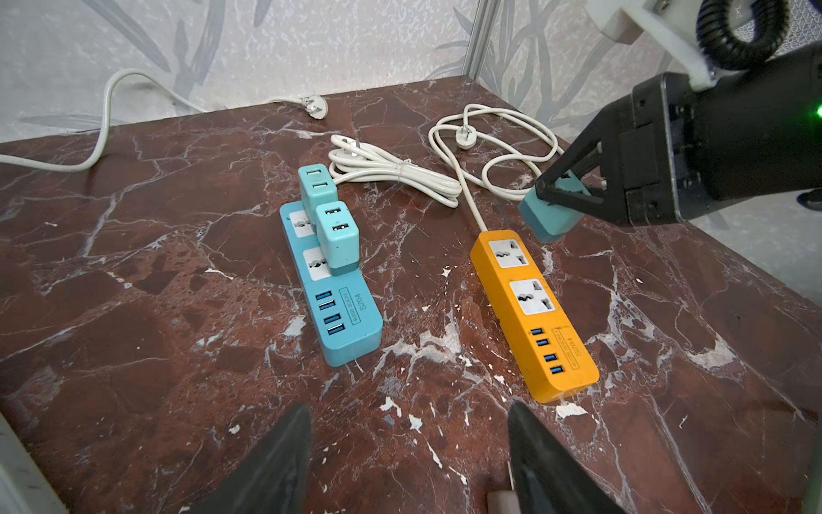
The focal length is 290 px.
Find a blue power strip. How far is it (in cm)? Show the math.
Position in the image: (346, 316)
Edge pixels: (303, 288), (359, 270)
Size in the image = sqrt((359 - 303)^2 + (288 - 270)^2) = 59 px
Real size ≈ 4.9 cm
Distance from the camera = focal length * real size / size in the image = 290 * 4.9 / 59 = 24.1 cm
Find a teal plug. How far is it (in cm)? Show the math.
Position in the image: (318, 188)
Edge pixels: (301, 197), (337, 191)
Size in the image = sqrt((337 - 301)^2 + (197 - 191)^2) = 36 px
Real size ≈ 3.2 cm
Distance from the camera = focal length * real size / size in the image = 290 * 3.2 / 36 = 25.8 cm
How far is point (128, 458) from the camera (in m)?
0.18
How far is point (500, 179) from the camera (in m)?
0.44
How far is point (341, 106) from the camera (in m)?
0.50
